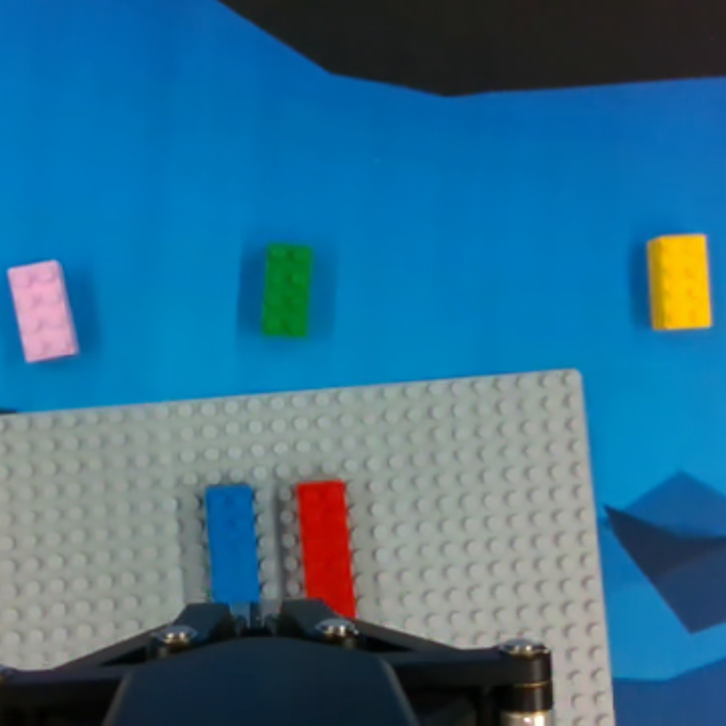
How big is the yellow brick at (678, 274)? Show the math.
Actual size: about 3.2 cm
Opposite edges: (676, 237), (682, 330)
Size in the image = sqrt((682 - 676)^2 + (330 - 237)^2) = 93 px
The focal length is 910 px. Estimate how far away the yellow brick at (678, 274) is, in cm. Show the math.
Distance from the camera = focal length * actual size / size in the image = 910 * 3.2 / 93 = 31.3 cm
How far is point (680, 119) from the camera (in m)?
0.33
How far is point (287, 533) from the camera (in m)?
0.31
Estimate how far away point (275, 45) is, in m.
0.32
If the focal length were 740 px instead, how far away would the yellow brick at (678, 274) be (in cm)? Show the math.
Distance from the camera = focal length * actual size / size in the image = 740 * 3.2 / 93 = 25.5 cm
